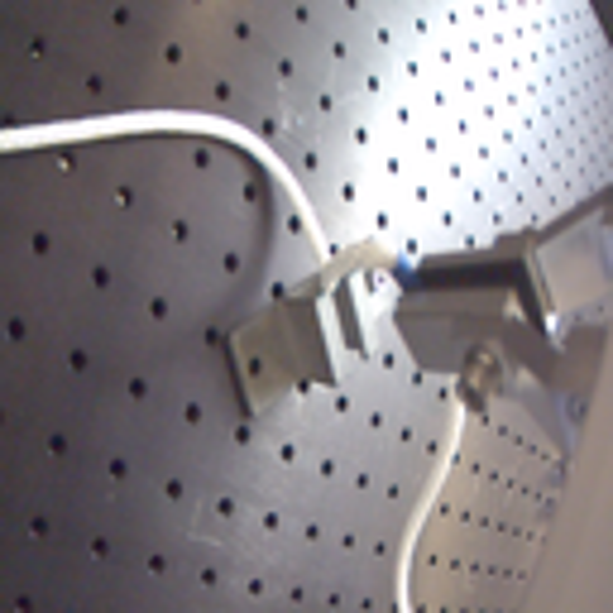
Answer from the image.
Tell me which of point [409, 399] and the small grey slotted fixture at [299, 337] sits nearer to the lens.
The closer one is the small grey slotted fixture at [299, 337].
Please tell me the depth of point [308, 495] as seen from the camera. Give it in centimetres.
Estimated at 22.7 centimetres.
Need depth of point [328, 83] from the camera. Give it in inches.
9.1 inches.
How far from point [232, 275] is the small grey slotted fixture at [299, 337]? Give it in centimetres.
About 3.4 centimetres apart.
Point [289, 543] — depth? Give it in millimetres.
That's 221 millimetres.
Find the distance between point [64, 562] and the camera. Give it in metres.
It's roughly 0.161 metres from the lens.
